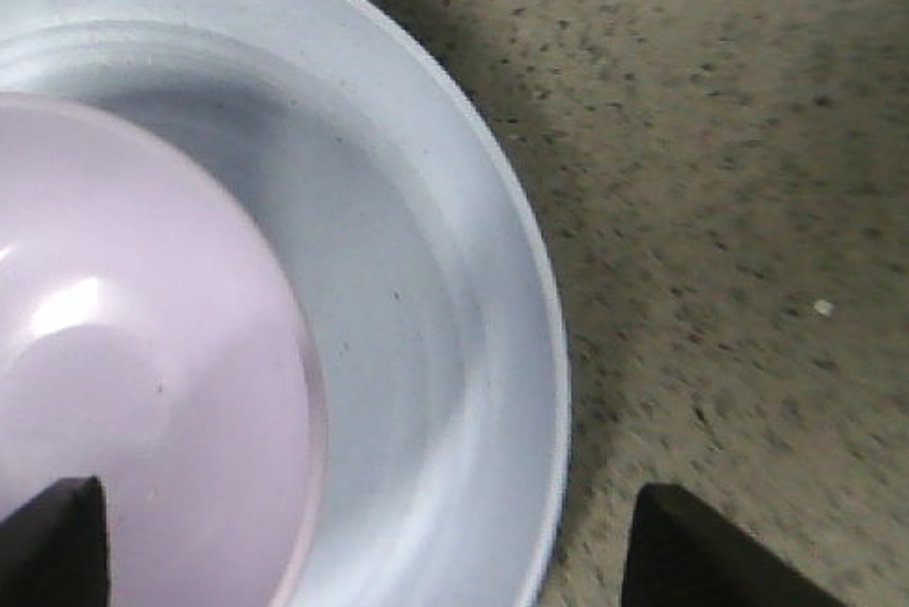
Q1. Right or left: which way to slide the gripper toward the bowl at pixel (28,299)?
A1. Relative to my fingers, the bowl at pixel (28,299) is on my left.

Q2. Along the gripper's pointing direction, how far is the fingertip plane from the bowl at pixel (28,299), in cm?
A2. The gripper's remaining advance to be level with the bowl at pixel (28,299) is 11.3 centimetres.

